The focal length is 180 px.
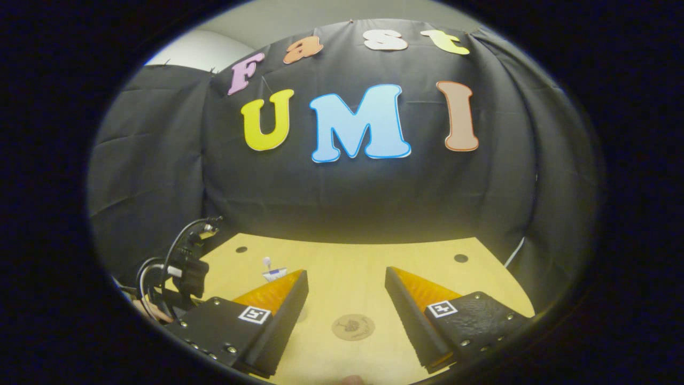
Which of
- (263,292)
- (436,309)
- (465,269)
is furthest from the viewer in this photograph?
(465,269)

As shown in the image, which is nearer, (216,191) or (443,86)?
(443,86)

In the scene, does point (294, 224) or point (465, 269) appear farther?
point (294, 224)

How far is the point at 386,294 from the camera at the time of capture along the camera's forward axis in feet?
1.113

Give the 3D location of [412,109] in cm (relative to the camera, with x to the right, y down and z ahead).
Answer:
(22.6, -32.3, 45.7)

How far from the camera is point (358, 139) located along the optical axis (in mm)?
530

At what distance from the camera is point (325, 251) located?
0.581 meters

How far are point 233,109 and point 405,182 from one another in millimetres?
904

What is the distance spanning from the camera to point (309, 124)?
0.569 meters

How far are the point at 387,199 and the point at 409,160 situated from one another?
16.4 cm

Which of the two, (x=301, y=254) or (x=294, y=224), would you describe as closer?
(x=301, y=254)

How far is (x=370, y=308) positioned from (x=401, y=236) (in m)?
0.342

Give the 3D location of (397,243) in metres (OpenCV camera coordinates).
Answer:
(0.205, 0.193, 0.593)

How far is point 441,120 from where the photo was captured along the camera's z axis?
43.9 centimetres

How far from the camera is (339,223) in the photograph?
631 millimetres

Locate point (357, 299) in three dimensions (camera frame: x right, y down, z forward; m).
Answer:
(0.035, 0.270, 0.332)

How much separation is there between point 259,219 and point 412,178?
0.677 m

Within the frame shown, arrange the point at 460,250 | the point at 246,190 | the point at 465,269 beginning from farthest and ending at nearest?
the point at 246,190
the point at 460,250
the point at 465,269

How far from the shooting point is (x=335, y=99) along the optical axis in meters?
0.517

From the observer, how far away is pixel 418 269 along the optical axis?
423 millimetres

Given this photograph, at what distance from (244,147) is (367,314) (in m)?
0.833

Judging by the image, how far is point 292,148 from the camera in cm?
60.7

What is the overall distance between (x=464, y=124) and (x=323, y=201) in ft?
1.966
